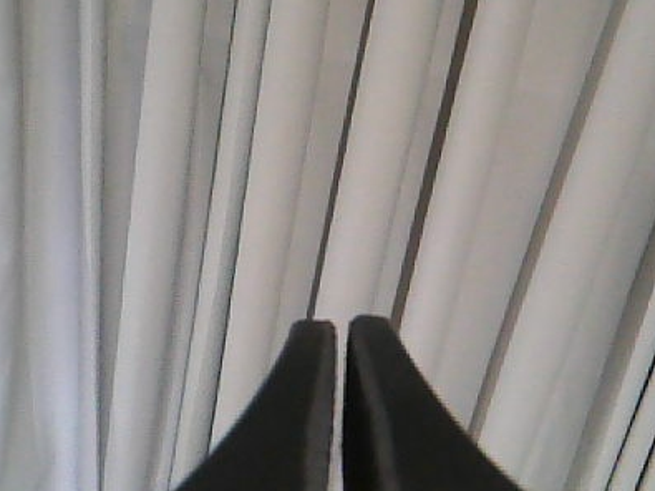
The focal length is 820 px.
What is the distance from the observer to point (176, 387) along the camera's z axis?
3.608 feet

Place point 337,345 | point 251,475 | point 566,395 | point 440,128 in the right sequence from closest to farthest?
point 251,475 < point 337,345 < point 440,128 < point 566,395

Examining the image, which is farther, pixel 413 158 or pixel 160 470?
pixel 160 470

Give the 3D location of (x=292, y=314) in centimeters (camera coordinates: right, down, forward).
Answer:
(-4.3, 8.6, 104.3)

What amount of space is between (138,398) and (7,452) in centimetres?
16.1

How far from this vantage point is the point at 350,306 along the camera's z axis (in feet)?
3.325

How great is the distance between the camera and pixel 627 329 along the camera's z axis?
103.1 centimetres

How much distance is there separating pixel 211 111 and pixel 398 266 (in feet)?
0.968

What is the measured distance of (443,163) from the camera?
923 millimetres

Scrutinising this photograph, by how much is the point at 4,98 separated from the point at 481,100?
506 mm

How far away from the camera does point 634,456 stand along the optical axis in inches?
43.65

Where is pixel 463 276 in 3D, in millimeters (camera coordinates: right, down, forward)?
(167, 37, 1012)

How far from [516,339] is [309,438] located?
97.9cm

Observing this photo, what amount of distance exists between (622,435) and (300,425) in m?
1.097

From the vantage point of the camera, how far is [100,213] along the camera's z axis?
3.132 ft

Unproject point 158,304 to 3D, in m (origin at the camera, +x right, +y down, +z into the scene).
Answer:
(-0.205, 0.071, 1.019)

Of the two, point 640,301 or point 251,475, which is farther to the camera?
point 640,301

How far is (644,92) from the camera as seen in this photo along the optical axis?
862mm

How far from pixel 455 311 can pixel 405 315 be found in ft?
0.219

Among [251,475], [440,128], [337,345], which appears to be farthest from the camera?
[440,128]

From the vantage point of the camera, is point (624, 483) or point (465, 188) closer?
point (465, 188)

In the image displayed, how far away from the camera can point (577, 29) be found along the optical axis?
866 mm

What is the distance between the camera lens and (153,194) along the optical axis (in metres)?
0.934
